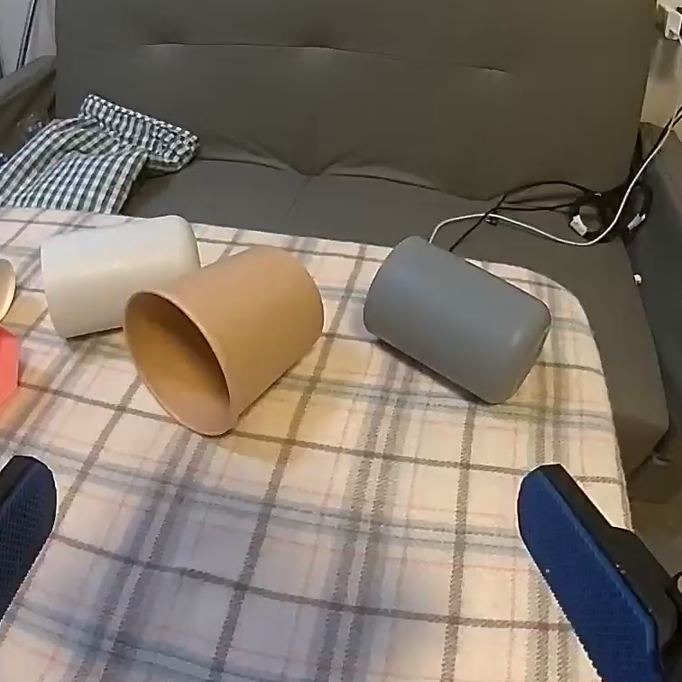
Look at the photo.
Prompt: Should the brown paper cup be slid right or left to be centred horizontally, assuming the camera doesn't move?
A) right B) left
Response: A)

Prompt: Is the width of the brown paper cup larger than 10cm?
A) Yes B) No
Response: B)

